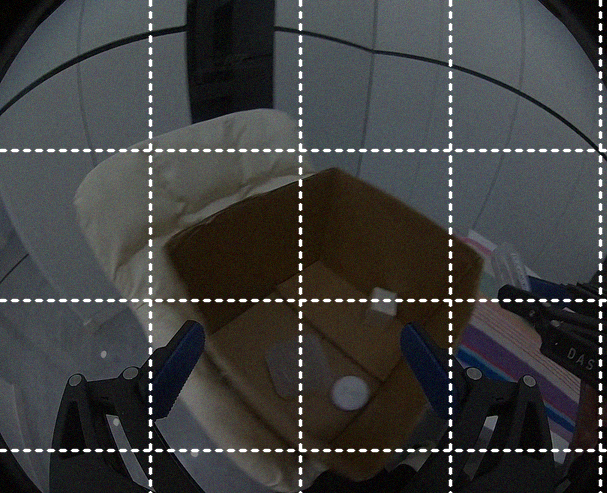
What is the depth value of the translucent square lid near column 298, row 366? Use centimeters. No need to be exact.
33 centimetres.

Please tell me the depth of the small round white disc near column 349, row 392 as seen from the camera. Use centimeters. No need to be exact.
30 centimetres.

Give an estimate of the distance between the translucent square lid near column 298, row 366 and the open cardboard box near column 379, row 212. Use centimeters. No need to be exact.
27 centimetres.

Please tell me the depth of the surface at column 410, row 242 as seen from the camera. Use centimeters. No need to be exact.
33 centimetres.

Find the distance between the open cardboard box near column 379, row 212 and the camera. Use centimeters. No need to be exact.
34 centimetres.

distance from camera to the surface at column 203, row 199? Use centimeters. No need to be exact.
42 centimetres.

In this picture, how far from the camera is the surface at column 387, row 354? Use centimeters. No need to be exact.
36 centimetres.

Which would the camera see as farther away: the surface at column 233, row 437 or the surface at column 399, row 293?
The surface at column 399, row 293.

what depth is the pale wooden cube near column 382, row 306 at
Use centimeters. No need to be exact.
37 centimetres.

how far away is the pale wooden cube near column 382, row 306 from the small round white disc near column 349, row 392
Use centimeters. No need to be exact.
15 centimetres.

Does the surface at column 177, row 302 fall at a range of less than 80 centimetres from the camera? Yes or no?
Yes.

